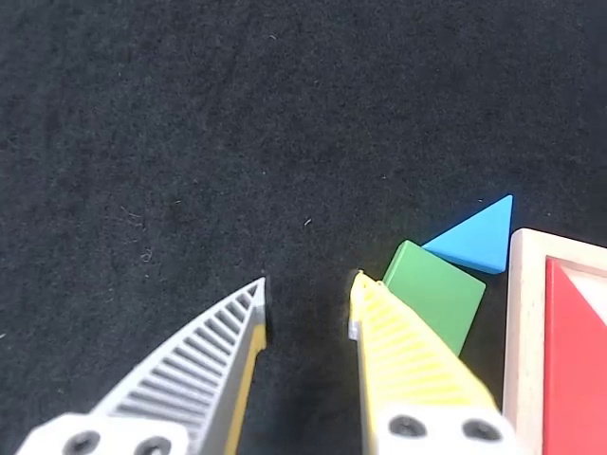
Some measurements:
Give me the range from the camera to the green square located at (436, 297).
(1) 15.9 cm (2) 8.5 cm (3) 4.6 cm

(1) 15.9 cm

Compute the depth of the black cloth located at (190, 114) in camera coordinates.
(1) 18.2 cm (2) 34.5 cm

(1) 18.2 cm

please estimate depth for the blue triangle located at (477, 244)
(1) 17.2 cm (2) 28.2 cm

(1) 17.2 cm

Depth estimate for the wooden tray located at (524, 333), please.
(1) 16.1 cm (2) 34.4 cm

(1) 16.1 cm

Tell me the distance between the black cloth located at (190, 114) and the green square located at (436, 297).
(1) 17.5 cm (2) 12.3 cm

(2) 12.3 cm

